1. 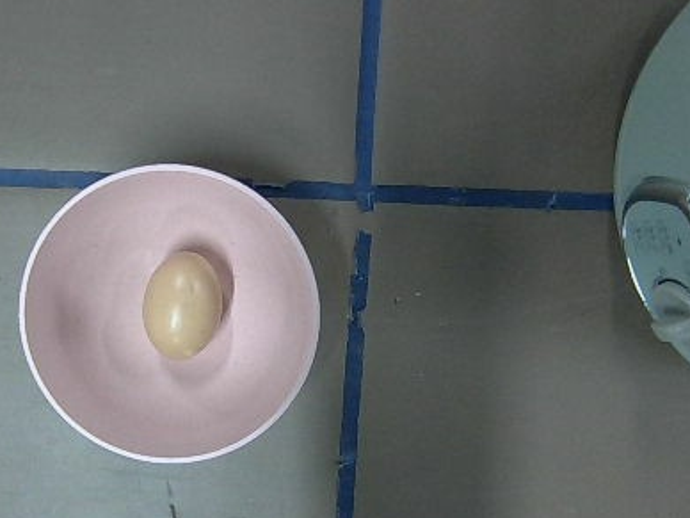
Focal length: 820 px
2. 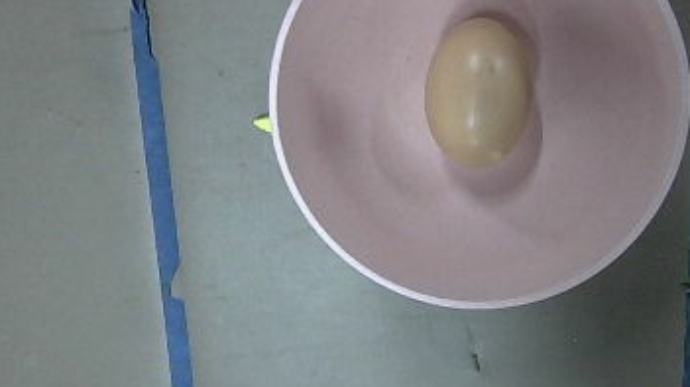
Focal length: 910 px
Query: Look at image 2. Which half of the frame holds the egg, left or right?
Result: right
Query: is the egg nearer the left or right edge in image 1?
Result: left
